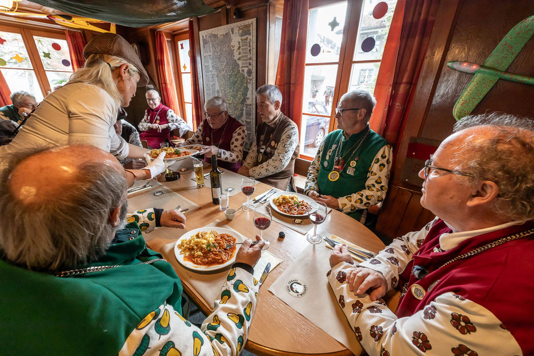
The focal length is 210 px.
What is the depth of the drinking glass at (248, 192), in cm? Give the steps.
Edge pixels: (248, 177), (247, 211)
True span ≈ 23.4 cm
Span in pixels = √((248 - 247)² + (211 - 177)²) = 34 px
Distance = focal length · true span / span in pixels = 210 · 23.4 / 34 = 144.5 cm
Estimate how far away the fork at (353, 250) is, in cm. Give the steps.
Edge pixels: (323, 238), (371, 258)
True span ≈ 27.4 cm
Span in pixels = √((371 - 323)² + (258 - 238)²) = 52 px
Distance = focal length · true span / span in pixels = 210 · 27.4 / 52 = 110.7 cm
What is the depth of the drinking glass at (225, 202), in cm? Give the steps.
Edge pixels: (226, 191), (225, 210)
True span ≈ 13.6 cm
Span in pixels = √((226 - 225)² + (210 - 191)²) = 19 px
Distance = focal length · true span / span in pixels = 210 · 13.6 / 19 = 150.3 cm
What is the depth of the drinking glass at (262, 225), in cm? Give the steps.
Edge pixels: (266, 206), (263, 249)
True span ≈ 23.2 cm
Span in pixels = √((266 - 263)² + (249 - 206)²) = 43 px
Distance = focal length · true span / span in pixels = 210 · 23.2 / 43 = 113.3 cm
